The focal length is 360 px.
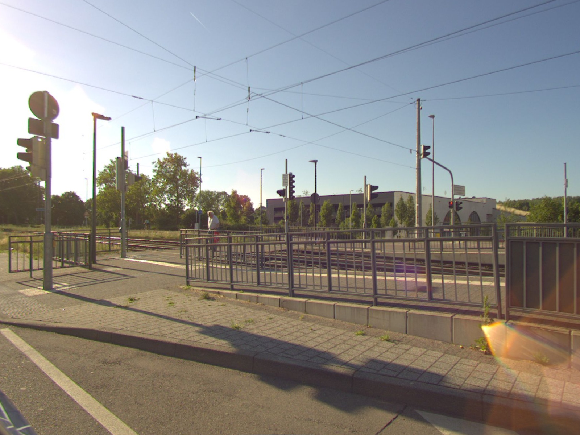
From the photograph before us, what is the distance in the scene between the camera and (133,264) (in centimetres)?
1089

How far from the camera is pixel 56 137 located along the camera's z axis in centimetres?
766

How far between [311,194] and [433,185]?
1523cm

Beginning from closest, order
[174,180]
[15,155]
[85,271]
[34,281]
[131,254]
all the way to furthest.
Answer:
[15,155], [34,281], [85,271], [131,254], [174,180]

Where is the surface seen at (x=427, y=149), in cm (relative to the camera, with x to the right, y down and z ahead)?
(845, -406, 2239)

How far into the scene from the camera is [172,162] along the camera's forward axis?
5278 cm

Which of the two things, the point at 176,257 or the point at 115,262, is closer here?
the point at 115,262

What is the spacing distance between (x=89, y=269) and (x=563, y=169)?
15591 mm

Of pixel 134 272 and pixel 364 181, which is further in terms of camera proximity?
pixel 364 181

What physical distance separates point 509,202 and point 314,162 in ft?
124

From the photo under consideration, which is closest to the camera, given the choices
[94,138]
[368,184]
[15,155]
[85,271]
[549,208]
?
[15,155]

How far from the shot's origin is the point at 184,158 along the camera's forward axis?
2091 inches

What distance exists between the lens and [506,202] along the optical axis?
46.5 meters

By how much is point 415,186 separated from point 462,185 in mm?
3881

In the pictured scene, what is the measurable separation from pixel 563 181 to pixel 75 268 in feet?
52.3

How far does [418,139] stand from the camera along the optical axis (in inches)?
1233

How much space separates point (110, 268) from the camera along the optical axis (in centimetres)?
1009

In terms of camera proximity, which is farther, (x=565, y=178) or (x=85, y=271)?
(x=565, y=178)

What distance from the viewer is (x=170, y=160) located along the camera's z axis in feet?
174

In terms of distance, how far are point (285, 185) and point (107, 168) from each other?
60230 millimetres

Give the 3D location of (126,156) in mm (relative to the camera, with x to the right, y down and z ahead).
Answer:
(-5775, -2092, 12623)

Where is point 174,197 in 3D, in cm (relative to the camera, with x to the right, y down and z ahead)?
(-1700, -281, 5287)

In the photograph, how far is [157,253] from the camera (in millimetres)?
14522
